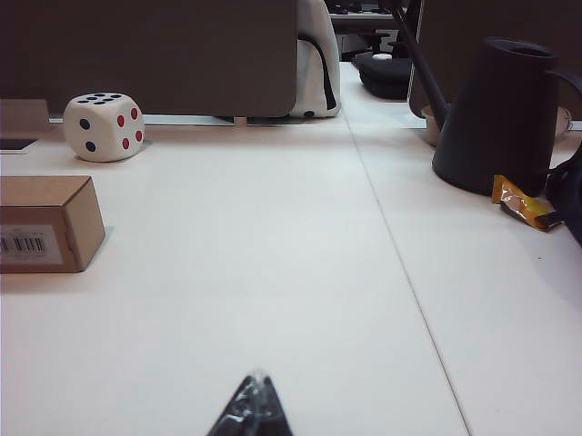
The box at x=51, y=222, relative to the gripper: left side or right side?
left
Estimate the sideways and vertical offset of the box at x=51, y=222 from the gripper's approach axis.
0.200m left / 0.104m down
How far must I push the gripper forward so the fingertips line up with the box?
about 0.226m
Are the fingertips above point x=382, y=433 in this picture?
yes
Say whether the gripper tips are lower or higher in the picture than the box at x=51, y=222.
lower
